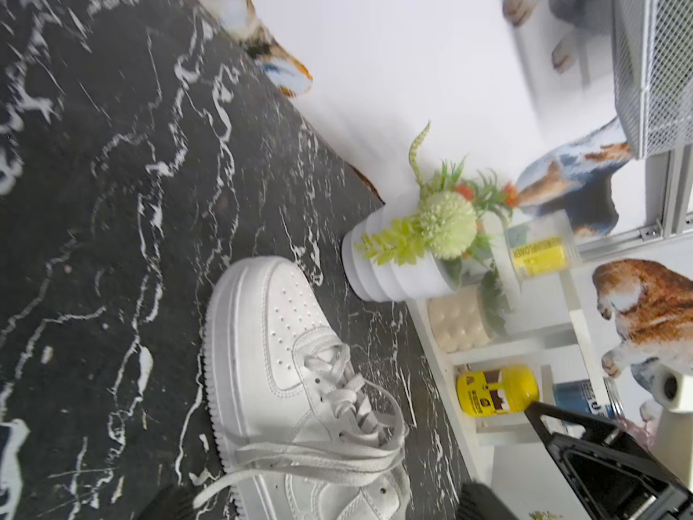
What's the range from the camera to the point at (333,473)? 236 millimetres
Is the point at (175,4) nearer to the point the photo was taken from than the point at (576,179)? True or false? True
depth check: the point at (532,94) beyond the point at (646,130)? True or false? True
